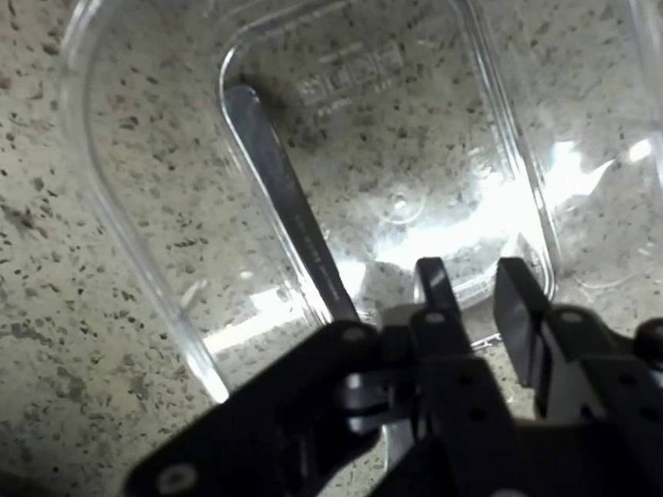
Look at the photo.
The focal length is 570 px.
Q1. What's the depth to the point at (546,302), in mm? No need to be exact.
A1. 137 mm

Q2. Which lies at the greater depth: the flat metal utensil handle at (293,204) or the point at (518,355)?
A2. The flat metal utensil handle at (293,204)

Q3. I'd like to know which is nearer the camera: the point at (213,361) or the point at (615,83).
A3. The point at (615,83)

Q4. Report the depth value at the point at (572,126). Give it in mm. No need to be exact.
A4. 206 mm

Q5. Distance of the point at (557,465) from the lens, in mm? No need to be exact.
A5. 85 mm

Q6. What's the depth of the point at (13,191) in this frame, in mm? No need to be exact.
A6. 210 mm

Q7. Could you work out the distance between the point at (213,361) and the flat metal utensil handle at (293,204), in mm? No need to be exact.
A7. 77 mm

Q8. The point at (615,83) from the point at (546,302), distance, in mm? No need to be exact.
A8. 110 mm

